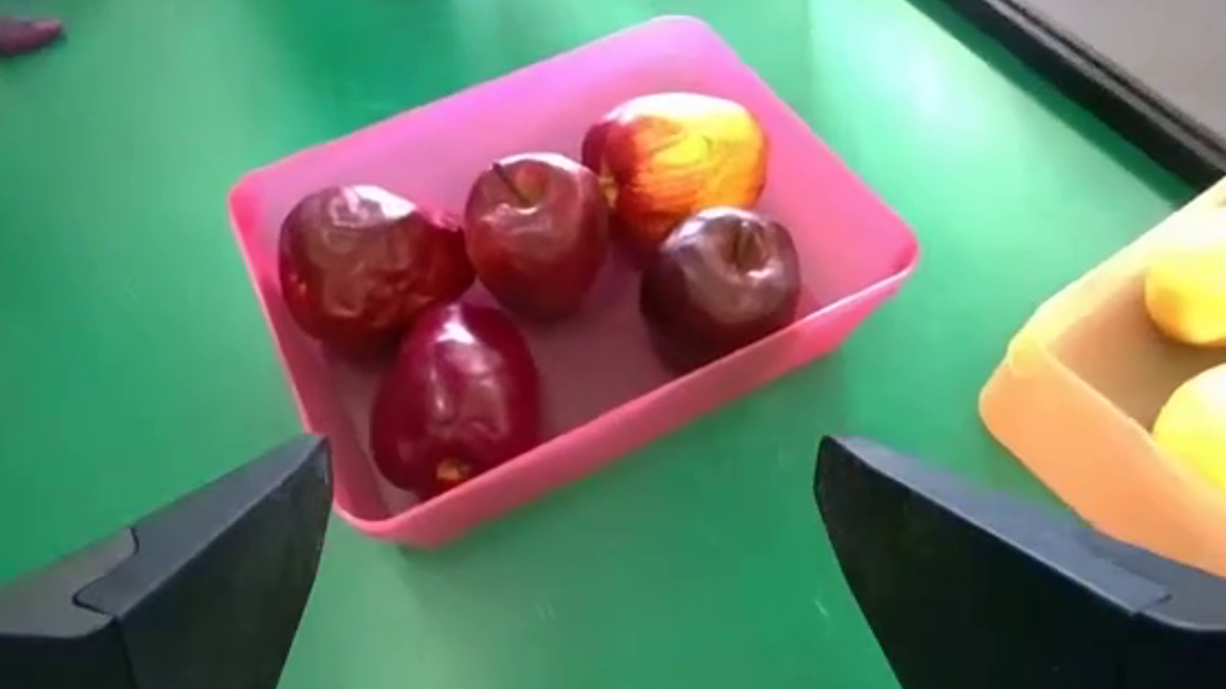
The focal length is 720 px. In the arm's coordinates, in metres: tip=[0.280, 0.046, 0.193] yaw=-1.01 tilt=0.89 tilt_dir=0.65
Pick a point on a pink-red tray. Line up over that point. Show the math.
Pink-red tray: pixel (535, 100)
Where the gripper would land: (608, 661)
Offset right in the picture: about -0.022 m
Offset up in the picture: about 0.263 m
Picture right, in the arm's axes = (cos(yaw), sin(yaw)) = (cos(-1.01), sin(-1.01)) = (0.532, -0.847)
Picture up, in the arm's axes = (-sin(yaw), cos(yaw)) = (0.847, 0.532)
Move = offset right * picture right + offset up * picture up = -0.022 * (0.532, -0.847) + 0.263 * (0.847, 0.532) = (0.211, 0.159) m
Goal = tip + move = (0.280, 0.046) + (0.211, 0.159) = (0.491, 0.205) m
Distance to move = sqrt(0.211^2 + 0.159^2) = 0.264 m
Lined up before moving (within 0.02 m)? 0.264 >= 0.02, so no
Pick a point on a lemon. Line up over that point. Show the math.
Lemon: pixel (1193, 431)
Where the gripper would land: (608, 661)
Offset right in the picture: about 0.233 m
Offset up in the picture: about 0.076 m
Picture right, in the arm's axes = (cos(yaw), sin(yaw)) = (cos(-1.01), sin(-1.01)) = (0.532, -0.847)
Picture up, in the arm's axes = (-sin(yaw), cos(yaw)) = (0.847, 0.532)
Move = offset right * picture right + offset up * picture up = 0.233 * (0.532, -0.847) + 0.076 * (0.847, 0.532) = (0.188, -0.157) m
Goal = tip + move = (0.280, 0.046) + (0.188, -0.157) = (0.468, -0.111) m
Distance to move = sqrt(0.188^2 + (-0.157)^2) = 0.245 m
Lined up before moving (within 0.02 m)? 0.245 >= 0.02, so no
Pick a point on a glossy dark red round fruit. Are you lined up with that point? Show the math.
Glossy dark red round fruit: pixel (456, 409)
Where the gripper would land: (608, 661)
Offset right in the picture: about -0.053 m
Offset up in the picture: about 0.082 m
Picture right, in the arm's axes = (cos(yaw), sin(yaw)) = (cos(-1.01), sin(-1.01)) = (0.532, -0.847)
Picture up, in the arm's axes = (-sin(yaw), cos(yaw)) = (0.847, 0.532)
Move = offset right * picture right + offset up * picture up = -0.053 * (0.532, -0.847) + 0.082 * (0.847, 0.532) = (0.041, 0.089) m
Goal = tip + move = (0.280, 0.046) + (0.041, 0.089) = (0.321, 0.135) m
Distance to move = sqrt(0.041^2 + 0.089^2) = 0.098 m
Lined up (within 0.02 m)? 0.098 >= 0.02, so no
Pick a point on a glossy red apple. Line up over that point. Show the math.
Glossy red apple: pixel (535, 210)
Where the gripper would land: (608, 661)
Offset right in the picture: about -0.021 m
Offset up in the picture: about 0.166 m
Picture right, in the arm's axes = (cos(yaw), sin(yaw)) = (cos(-1.01), sin(-1.01)) = (0.532, -0.847)
Picture up, in the arm's axes = (-sin(yaw), cos(yaw)) = (0.847, 0.532)
Move = offset right * picture right + offset up * picture up = -0.021 * (0.532, -0.847) + 0.166 * (0.847, 0.532) = (0.129, 0.106) m
Goal = tip + move = (0.280, 0.046) + (0.129, 0.106) = (0.409, 0.152) m
Distance to move = sqrt(0.129^2 + 0.106^2) = 0.167 m
Lined up before moving (within 0.02 m)? 0.167 >= 0.02, so no
